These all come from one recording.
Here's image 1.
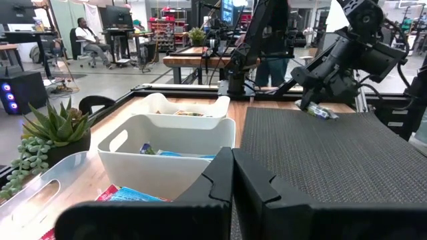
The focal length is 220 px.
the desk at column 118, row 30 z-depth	4.20 m
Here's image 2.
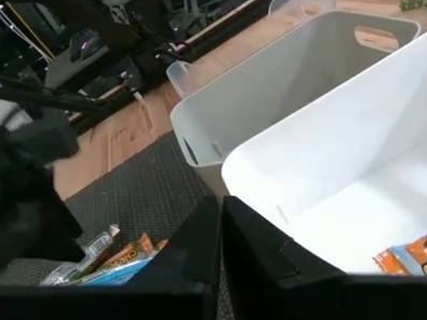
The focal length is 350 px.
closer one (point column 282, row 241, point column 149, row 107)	Point column 282, row 241
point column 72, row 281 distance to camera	0.36 m
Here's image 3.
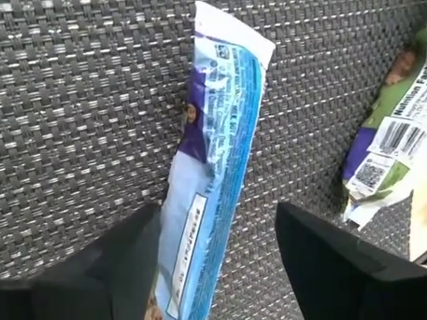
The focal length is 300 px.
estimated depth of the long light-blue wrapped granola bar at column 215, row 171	0.10 m
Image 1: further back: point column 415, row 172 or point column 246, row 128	Point column 246, row 128
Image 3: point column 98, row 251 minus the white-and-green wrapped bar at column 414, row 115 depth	-0.09 m
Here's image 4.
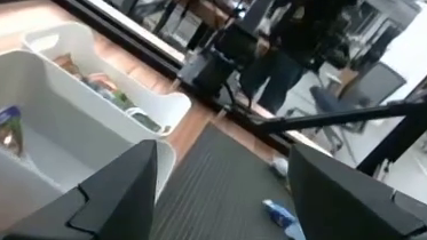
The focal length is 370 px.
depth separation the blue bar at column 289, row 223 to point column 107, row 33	0.19 m
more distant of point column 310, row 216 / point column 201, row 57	Point column 201, row 57
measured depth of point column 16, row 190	0.26 m
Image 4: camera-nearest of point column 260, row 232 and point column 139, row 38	Point column 260, row 232
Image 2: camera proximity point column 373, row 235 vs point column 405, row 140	Point column 373, row 235
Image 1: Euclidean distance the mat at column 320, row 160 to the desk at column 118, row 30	4.70 m
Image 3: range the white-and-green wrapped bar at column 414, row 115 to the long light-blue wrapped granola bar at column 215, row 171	0.11 m
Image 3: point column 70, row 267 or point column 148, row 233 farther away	Point column 148, row 233
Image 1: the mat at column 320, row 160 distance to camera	0.41 m
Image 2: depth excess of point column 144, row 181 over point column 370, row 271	0.22 m
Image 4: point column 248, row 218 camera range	0.52 m
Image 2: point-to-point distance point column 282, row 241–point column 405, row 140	0.25 m
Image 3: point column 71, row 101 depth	0.10 m
